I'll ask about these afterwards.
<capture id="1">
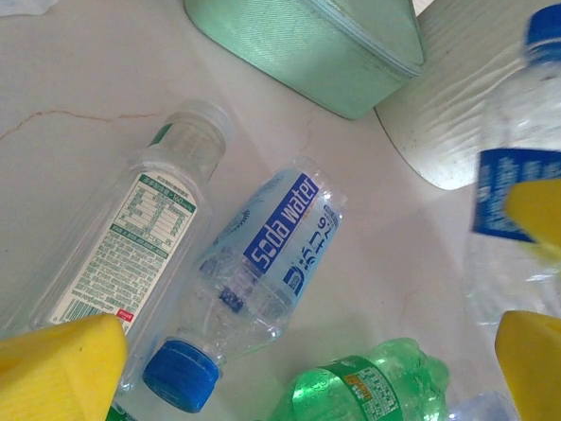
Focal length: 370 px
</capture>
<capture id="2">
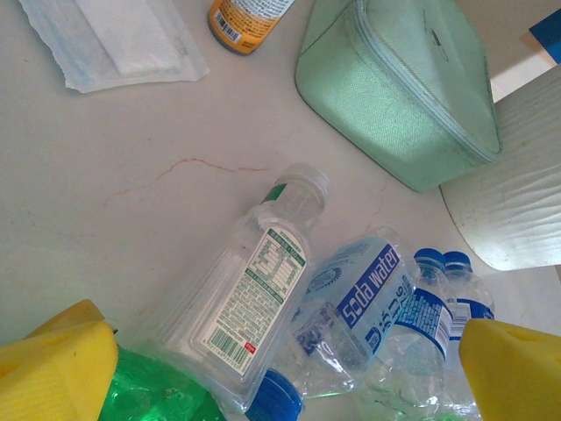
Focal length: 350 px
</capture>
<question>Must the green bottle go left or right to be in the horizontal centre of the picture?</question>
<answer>right</answer>
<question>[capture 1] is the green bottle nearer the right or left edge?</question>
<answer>right</answer>
